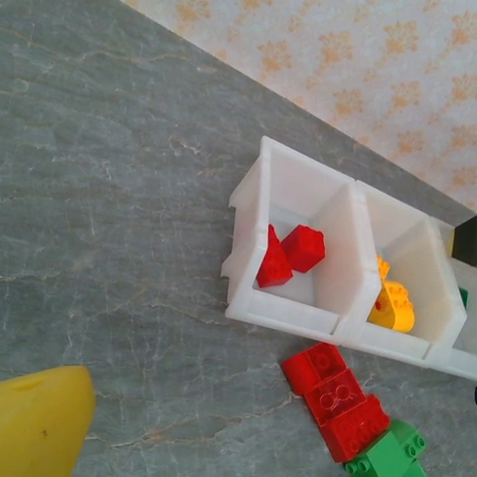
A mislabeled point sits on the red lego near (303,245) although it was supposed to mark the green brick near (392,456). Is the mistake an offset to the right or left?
left
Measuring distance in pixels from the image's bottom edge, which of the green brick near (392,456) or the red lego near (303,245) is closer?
the green brick
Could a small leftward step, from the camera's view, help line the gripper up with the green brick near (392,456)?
no
